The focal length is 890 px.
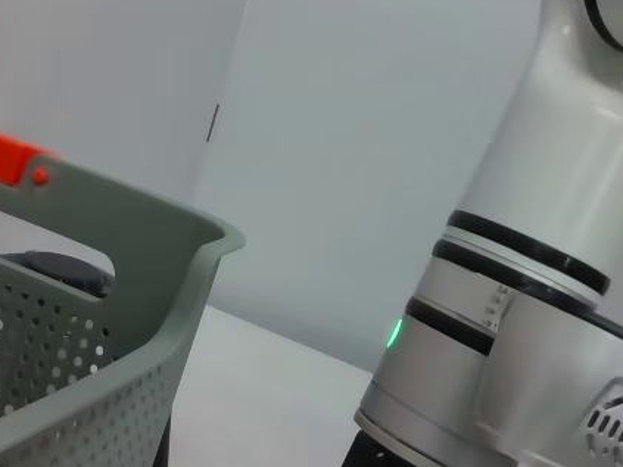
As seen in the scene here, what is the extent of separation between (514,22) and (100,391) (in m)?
0.69

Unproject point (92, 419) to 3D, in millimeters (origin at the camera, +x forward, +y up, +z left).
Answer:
(302, -63, 74)

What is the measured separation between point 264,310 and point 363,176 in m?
0.18

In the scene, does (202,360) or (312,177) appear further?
(312,177)

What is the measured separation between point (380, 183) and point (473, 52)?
0.514 feet

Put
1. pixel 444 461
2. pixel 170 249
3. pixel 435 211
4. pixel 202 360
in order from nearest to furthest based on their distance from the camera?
pixel 444 461 < pixel 170 249 < pixel 202 360 < pixel 435 211

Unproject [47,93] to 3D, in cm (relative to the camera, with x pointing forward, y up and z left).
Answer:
(68.7, 10.9, 20.5)

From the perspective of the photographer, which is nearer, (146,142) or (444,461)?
(444,461)

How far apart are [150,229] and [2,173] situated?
0.09m

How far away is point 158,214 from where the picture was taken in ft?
1.42

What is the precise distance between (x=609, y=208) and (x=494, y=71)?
561mm

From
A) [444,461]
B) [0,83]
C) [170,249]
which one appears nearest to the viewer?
[444,461]

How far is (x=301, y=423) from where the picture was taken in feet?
2.35

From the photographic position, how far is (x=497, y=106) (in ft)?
2.90

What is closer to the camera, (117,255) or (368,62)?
(117,255)

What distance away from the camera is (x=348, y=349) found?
3.112 feet

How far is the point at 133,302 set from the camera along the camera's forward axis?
1.444ft

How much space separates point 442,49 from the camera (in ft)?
2.93

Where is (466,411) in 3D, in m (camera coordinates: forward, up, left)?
(0.339, -0.066, -0.057)

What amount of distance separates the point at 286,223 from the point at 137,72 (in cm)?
24.3

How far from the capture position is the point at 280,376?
31.65 inches

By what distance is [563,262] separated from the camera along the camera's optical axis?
0.34 metres

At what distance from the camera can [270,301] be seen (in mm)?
969
